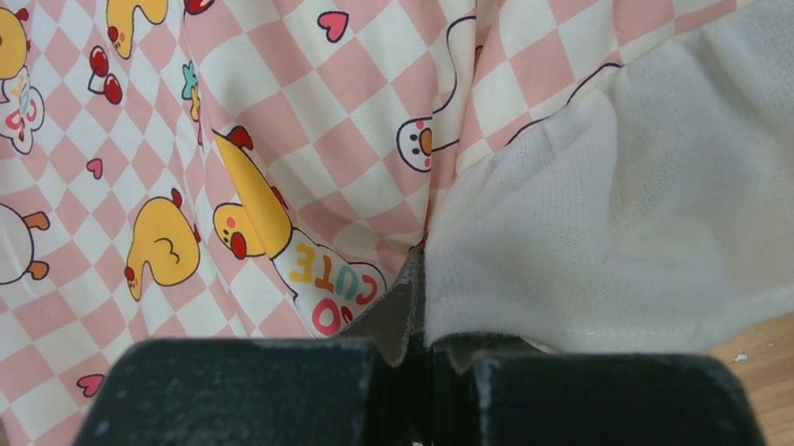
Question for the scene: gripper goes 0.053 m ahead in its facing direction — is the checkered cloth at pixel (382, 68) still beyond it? nope
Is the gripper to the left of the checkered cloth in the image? nope
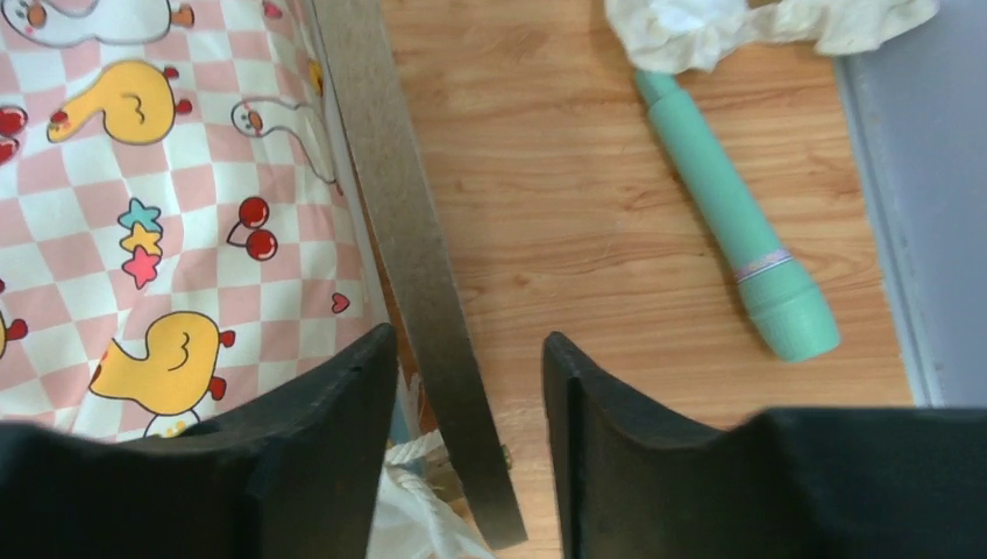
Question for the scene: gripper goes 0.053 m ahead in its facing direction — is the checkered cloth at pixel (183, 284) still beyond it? nope
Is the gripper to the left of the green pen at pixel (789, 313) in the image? yep
